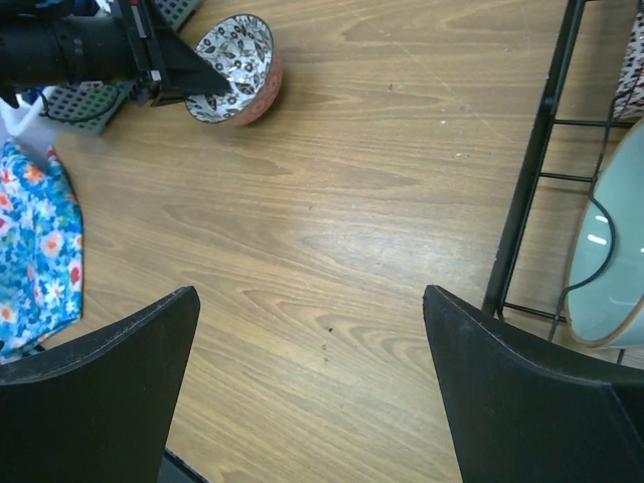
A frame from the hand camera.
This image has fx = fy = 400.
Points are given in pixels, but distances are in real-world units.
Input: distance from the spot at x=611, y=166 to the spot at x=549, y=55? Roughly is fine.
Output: 12 centimeters
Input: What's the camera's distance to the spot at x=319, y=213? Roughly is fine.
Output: 37 centimeters
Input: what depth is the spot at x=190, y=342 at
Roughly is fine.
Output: 14 centimeters
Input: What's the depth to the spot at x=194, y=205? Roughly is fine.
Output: 47 centimeters
